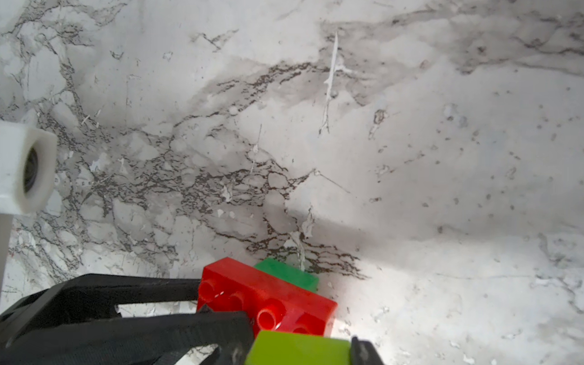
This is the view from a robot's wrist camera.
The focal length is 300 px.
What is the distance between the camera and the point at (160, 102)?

About 0.204 m from the camera.

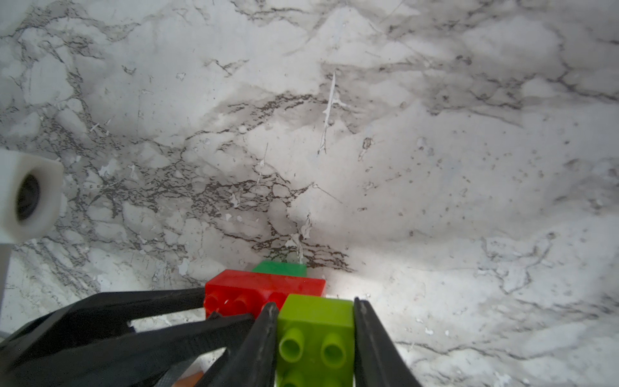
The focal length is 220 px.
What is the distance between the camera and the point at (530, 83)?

About 0.114 m from the camera.

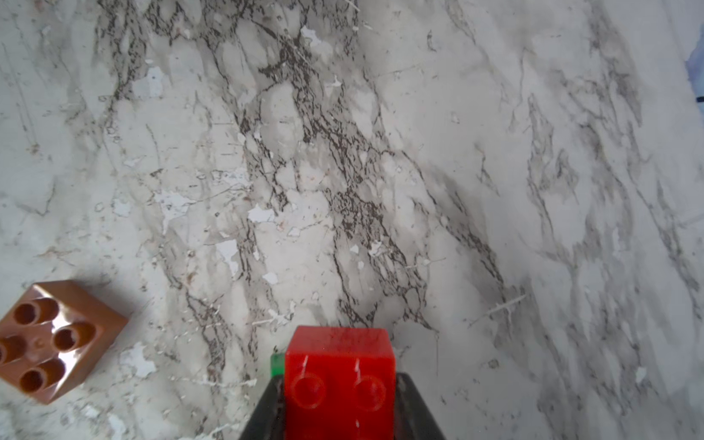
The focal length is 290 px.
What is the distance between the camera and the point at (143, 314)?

About 0.126 m from the camera.

